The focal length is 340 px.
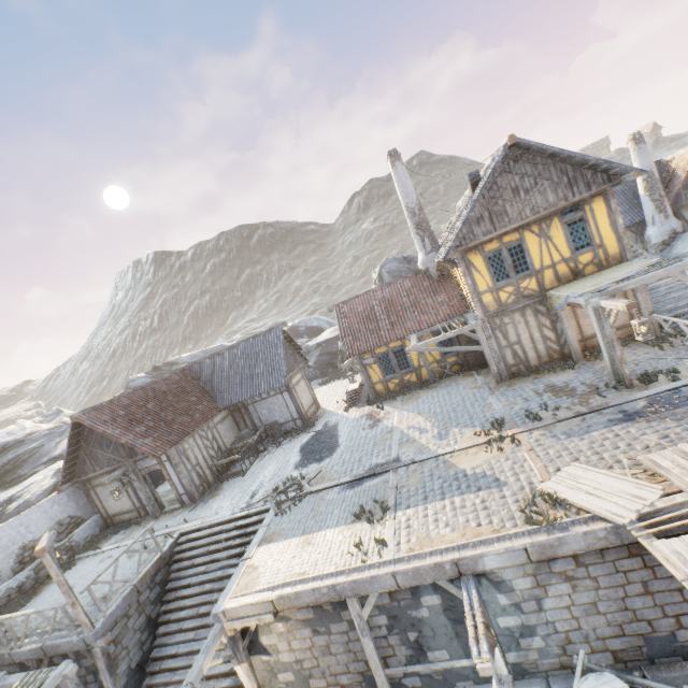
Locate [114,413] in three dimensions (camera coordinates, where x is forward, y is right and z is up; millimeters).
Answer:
(16281, -10863, -3282)

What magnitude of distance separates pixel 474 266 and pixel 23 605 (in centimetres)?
2223

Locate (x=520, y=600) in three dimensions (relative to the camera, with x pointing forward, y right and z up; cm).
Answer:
(731, 376, -545)

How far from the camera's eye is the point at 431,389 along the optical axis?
57.6 ft

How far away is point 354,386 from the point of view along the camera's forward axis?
70.2 ft

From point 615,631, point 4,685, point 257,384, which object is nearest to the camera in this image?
point 615,631

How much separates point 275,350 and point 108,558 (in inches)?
467

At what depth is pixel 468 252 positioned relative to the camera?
1405 cm

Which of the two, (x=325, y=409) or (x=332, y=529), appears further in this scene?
(x=325, y=409)

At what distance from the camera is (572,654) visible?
7117 mm

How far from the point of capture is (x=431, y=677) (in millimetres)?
7863

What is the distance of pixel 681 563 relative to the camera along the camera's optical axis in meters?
5.32

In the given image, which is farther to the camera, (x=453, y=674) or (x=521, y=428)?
(x=521, y=428)

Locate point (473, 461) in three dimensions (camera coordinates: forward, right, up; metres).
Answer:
(10.41, 3.92, -3.56)

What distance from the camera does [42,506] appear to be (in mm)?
15836

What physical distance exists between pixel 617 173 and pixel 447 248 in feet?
20.7

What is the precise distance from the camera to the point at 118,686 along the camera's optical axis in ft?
33.6

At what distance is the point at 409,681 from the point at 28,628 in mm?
11571

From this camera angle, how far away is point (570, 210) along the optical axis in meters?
13.1

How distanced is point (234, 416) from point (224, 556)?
9.34 m

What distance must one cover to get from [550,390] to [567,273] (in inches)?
188

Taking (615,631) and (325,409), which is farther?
(325,409)

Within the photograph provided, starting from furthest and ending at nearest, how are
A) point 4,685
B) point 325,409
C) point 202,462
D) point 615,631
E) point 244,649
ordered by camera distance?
point 325,409 → point 202,462 → point 4,685 → point 244,649 → point 615,631
